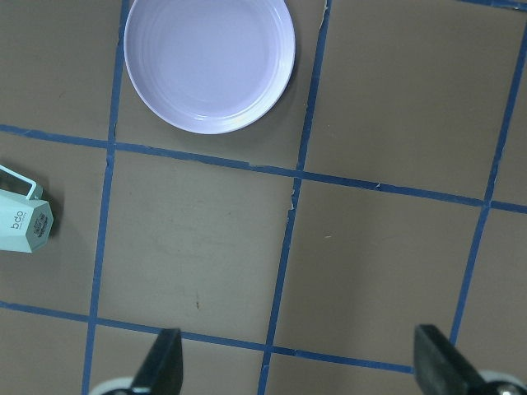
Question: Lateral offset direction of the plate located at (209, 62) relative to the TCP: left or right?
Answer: Left, I think.

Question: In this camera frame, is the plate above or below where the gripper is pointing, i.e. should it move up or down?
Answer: It has to go up to point at the plate.

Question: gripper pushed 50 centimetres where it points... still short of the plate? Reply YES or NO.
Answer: NO.

